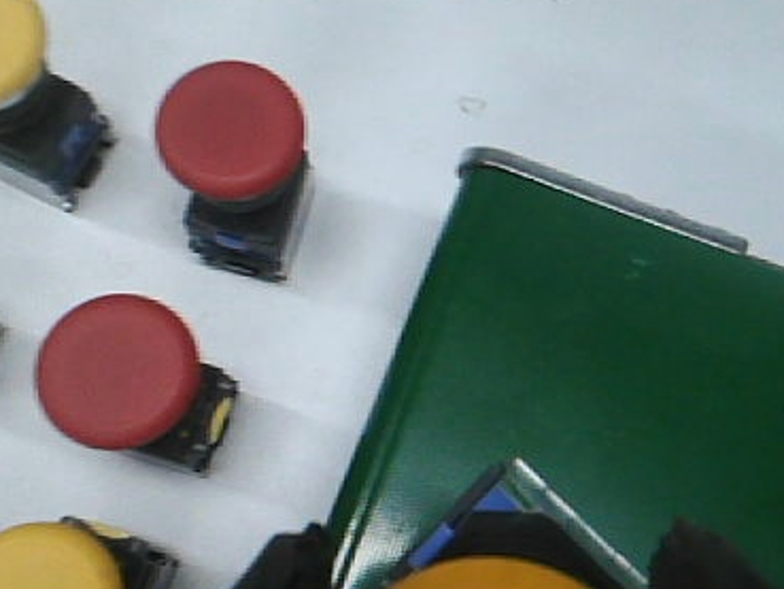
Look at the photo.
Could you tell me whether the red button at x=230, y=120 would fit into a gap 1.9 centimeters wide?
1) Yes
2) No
2
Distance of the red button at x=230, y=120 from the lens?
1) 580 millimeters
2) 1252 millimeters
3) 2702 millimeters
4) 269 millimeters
4
